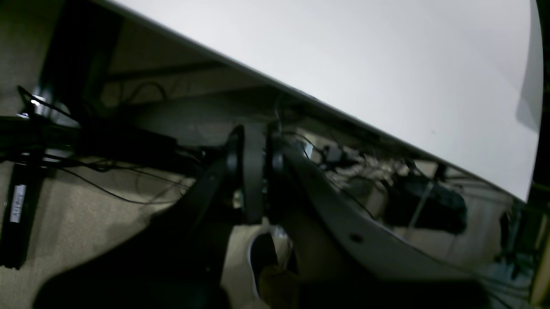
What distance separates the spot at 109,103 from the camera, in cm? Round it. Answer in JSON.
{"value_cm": 66}

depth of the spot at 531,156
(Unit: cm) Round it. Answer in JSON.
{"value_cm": 29}

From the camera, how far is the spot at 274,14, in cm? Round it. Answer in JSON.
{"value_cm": 10}

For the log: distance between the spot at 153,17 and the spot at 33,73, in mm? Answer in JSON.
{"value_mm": 755}

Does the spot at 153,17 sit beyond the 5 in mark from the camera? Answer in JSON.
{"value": false}

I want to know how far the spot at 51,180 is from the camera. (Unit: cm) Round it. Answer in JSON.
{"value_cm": 61}

